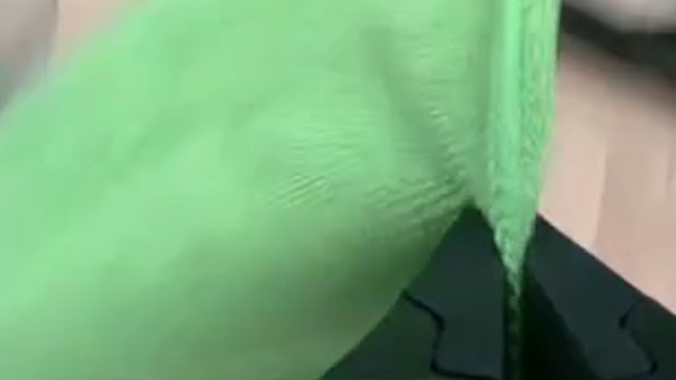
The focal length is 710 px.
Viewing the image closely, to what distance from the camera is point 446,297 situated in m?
0.075

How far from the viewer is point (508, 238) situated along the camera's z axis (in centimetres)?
9.1

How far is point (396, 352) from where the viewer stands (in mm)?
65

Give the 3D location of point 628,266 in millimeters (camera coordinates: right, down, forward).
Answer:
(228, 61, 541)

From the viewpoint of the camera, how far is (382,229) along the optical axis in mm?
124

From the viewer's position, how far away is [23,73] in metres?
0.503

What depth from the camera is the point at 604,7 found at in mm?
699

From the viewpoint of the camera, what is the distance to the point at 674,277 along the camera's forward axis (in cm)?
54.5

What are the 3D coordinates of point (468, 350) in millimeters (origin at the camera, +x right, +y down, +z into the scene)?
(12, 14, 64)

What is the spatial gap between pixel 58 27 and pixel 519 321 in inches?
20.30

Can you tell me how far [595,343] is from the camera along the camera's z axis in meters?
0.064

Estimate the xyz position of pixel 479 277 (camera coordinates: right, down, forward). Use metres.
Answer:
(0.016, 0.010, 0.079)

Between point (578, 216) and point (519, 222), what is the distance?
49.1cm

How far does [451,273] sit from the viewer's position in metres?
0.081
